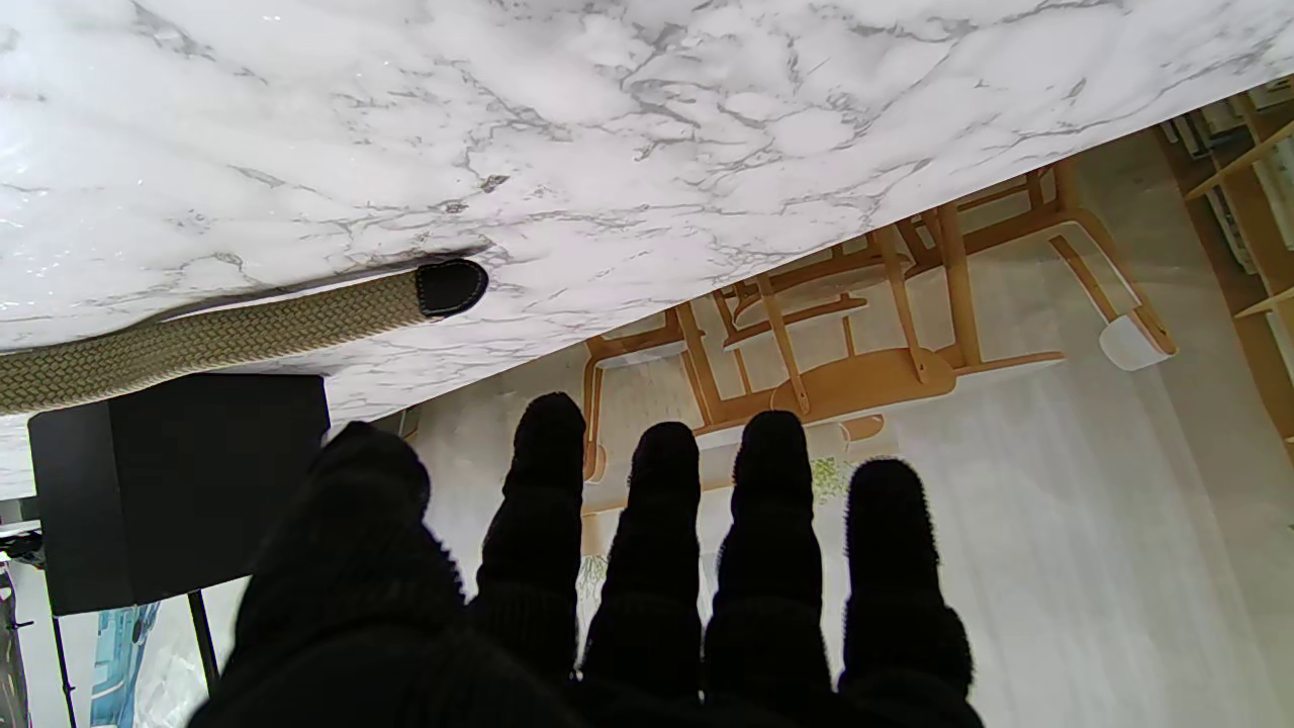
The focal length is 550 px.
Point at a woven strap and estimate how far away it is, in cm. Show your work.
Position in the image: (87, 370)
Edge pixels: (236, 308), (247, 362)
Span in pixels = √((247 - 236)² + (362 - 308)²) = 55 px
Real span ≈ 2.9 cm
Distance from the camera = focal length × real span / span in pixels = 550 × 2.9 / 55 = 29.0 cm
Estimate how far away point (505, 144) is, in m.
0.202
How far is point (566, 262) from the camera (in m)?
0.335
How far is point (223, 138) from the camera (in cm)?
16.6
